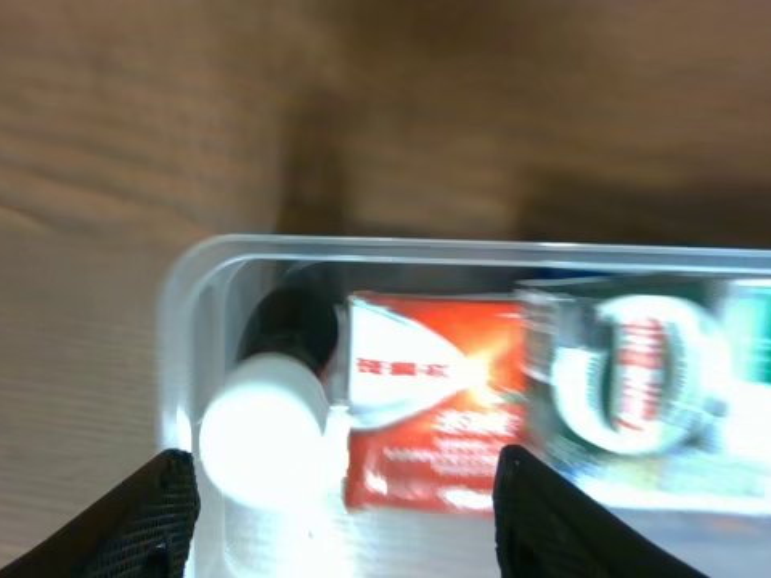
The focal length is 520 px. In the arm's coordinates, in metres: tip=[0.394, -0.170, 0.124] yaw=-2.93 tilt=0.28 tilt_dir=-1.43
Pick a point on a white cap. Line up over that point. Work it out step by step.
White cap: pixel (261, 427)
Going straight down, the gripper lands at: (326, 420)
Error right in the image: about -0.015 m
Error up in the image: about -0.001 m
Image right, in the arm's axes = (cos(yaw), sin(yaw)) = (cos(-2.93), sin(-2.93)) = (-0.978, -0.210)
Image up, in the arm's axes = (-sin(yaw), cos(yaw)) = (0.210, -0.978)
Move = error right * image right + error up * image up = -0.015 * (-0.978, -0.210) + (-0.001) * (0.210, -0.978) = (0.014, 0.004) m
Goal = tip + move = (0.394, -0.170) + (0.014, 0.004) = (0.408, -0.166) m
Length of the move = sqrt(0.014^2 + 0.004^2) = 0.015 m
Lined up to begin with (within 0.02 m)? 0.015 < 0.02, so yes
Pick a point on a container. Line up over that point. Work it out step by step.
Container: pixel (325, 543)
Going straight down, the gripper lands at: (326, 420)
Error right in the image: about 0.001 m
Error up in the image: about -0.117 m
Image right, in the arm's axes = (cos(yaw), sin(yaw)) = (cos(-2.93), sin(-2.93)) = (-0.978, -0.210)
Image up, in the arm's axes = (-sin(yaw), cos(yaw)) = (0.210, -0.978)
Move = error right * image right + error up * image up = 0.001 * (-0.978, -0.210) + (-0.117) * (0.210, -0.978) = (-0.026, 0.114) m
Goal = tip + move = (0.394, -0.170) + (-0.026, 0.114) = (0.368, -0.056) m
Length of the move = sqrt((-0.026)^2 + 0.114^2) = 0.117 m
Lined up to begin with (within 0.02 m)? 0.117 >= 0.02, so no
